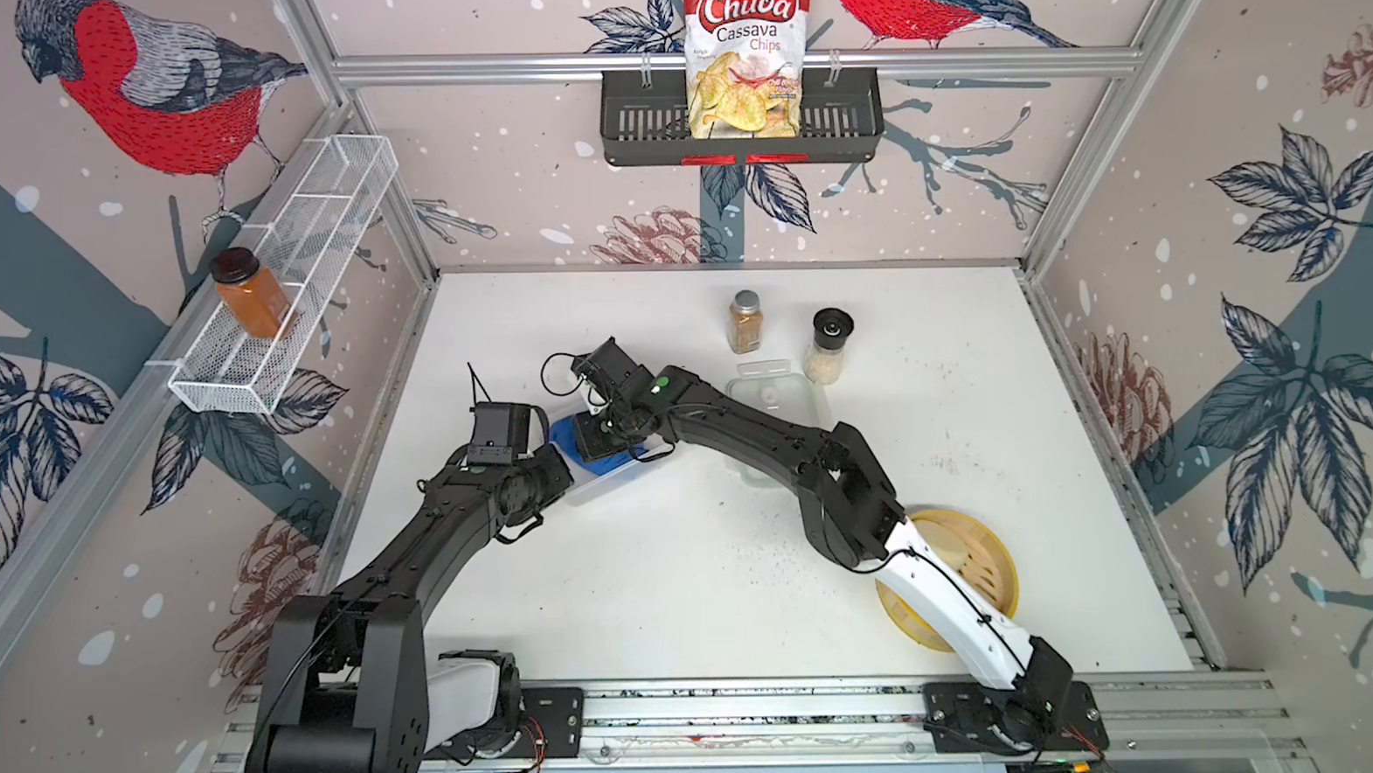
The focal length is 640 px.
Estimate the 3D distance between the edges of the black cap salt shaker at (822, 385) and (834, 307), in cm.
13.7
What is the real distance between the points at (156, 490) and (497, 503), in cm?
37.2
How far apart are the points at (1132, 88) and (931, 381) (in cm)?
53.7
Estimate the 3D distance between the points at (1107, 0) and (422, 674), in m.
1.155
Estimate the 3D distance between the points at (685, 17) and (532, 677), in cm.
88.5
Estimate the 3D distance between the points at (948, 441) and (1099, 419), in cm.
29.7
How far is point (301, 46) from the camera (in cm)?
89.7
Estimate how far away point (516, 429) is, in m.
0.729
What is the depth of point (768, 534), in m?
0.898
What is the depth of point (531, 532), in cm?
72.5
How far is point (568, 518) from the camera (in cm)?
91.1
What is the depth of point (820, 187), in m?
1.173
